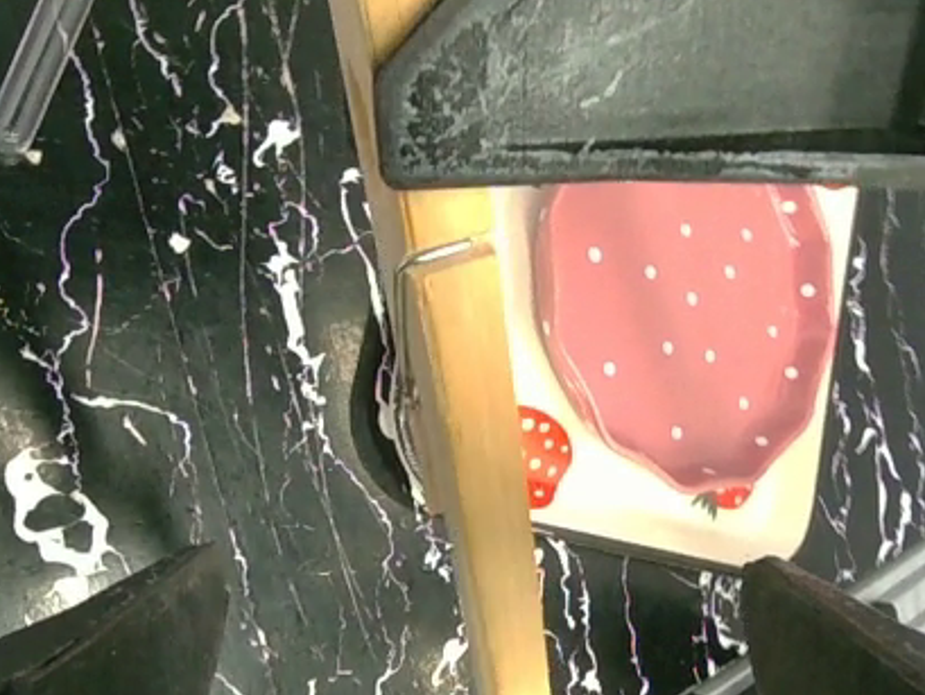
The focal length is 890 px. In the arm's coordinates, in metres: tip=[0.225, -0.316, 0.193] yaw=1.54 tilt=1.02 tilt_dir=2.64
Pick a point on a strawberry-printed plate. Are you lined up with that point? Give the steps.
Strawberry-printed plate: pixel (672, 309)
Spot straight below the gripper: (487, 577)
Error right in the picture ≈ 0.225 m
Error up in the picture ≈ 0.091 m
Picture right, in the arm's axes = (cos(yaw), sin(yaw)) = (cos(1.54), sin(1.54)) = (0.031, 1.000)
Picture up, in the arm's axes = (-sin(yaw), cos(yaw)) = (-1.000, 0.031)
Move = error right × picture right + error up × picture up = 0.225 × (0.031, 1.000) + 0.091 × (-1.000, 0.031) = (-0.084, 0.228) m
Goal = tip + move = (0.225, -0.316) + (-0.084, 0.228) = (0.141, -0.088) m
Distance to move = √((-0.084)² + 0.228²) = 0.243 m
Lined up (within 0.02 m)? 0.243 ≥ 0.02, so no
